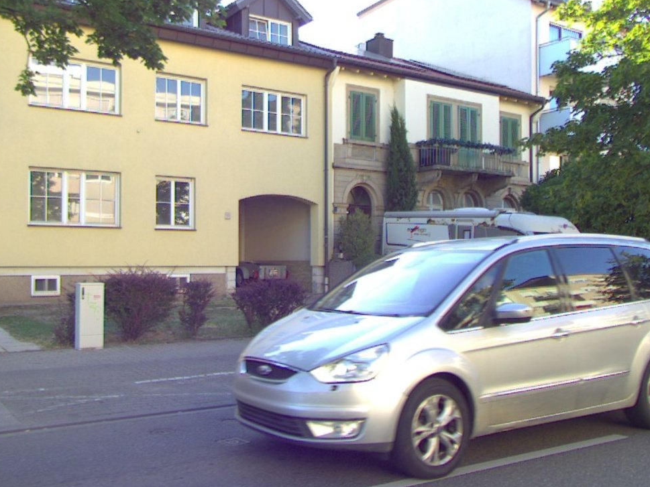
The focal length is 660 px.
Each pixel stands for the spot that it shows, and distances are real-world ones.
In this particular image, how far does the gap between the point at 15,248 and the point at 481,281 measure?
1433 centimetres

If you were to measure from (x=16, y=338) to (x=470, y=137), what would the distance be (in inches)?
729

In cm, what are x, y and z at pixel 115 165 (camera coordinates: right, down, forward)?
(-593, -212, 1807)

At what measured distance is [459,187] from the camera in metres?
26.5

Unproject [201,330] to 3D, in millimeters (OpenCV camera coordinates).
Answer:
(-2284, 1543, 12005)

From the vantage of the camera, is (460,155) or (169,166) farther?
(460,155)

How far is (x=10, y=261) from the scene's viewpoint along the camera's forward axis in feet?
53.7

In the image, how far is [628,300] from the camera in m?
6.34

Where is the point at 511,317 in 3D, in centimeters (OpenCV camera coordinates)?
(143, 56, 543)

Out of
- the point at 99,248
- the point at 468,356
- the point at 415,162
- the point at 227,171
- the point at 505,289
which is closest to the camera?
the point at 468,356

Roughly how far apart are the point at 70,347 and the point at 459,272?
588 cm

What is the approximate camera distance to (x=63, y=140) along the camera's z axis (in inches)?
676

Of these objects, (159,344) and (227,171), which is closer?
(159,344)

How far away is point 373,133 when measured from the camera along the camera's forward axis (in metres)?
24.3

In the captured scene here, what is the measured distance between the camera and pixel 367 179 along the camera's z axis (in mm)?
24126

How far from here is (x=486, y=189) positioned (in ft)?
88.7

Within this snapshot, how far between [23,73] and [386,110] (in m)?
17.5

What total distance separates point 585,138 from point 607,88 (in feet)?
3.95

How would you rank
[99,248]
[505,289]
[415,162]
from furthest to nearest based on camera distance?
[415,162]
[99,248]
[505,289]

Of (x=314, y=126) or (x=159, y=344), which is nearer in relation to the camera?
(x=159, y=344)

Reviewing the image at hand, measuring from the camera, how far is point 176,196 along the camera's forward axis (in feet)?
64.0

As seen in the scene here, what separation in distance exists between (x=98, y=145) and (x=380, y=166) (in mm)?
10593

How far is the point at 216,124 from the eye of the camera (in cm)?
2015
